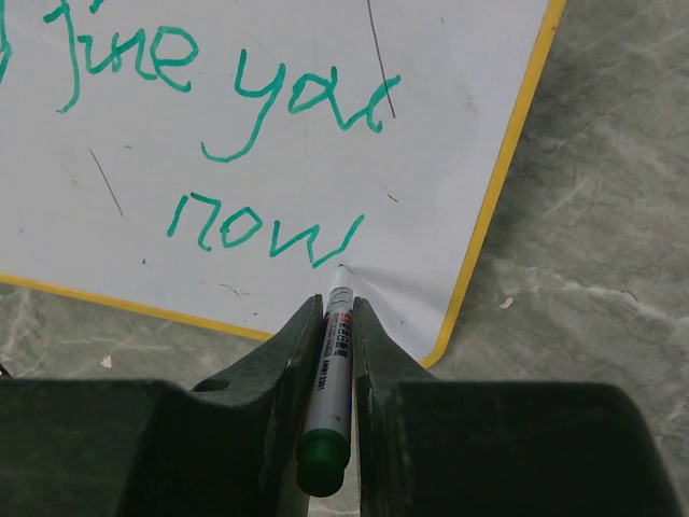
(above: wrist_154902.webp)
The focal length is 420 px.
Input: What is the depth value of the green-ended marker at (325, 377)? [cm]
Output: 10.1
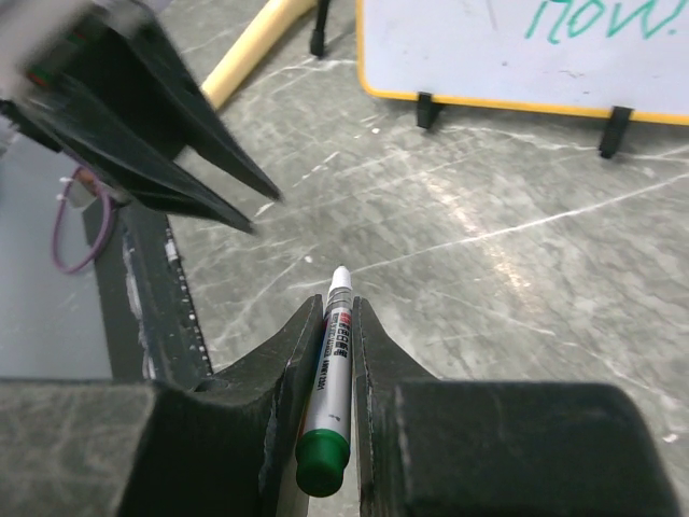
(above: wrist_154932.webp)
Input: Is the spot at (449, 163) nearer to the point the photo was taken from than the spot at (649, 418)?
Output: No.
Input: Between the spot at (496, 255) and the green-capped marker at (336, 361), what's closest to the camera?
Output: green-capped marker at (336, 361)
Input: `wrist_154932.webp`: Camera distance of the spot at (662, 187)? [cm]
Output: 29.0
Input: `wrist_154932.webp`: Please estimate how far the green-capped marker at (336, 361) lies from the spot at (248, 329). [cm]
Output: 30.6
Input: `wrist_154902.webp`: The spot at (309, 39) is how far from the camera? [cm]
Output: 16.5
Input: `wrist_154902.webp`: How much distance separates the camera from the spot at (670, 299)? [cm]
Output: 19.8
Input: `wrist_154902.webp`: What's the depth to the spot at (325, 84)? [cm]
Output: 17.2
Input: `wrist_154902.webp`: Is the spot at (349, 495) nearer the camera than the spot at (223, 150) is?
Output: No.
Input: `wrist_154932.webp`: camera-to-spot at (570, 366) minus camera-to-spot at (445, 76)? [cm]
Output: -7.9
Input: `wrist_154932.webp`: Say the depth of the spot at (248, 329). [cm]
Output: 39.8
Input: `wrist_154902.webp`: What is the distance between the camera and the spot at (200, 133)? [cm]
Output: 18.7
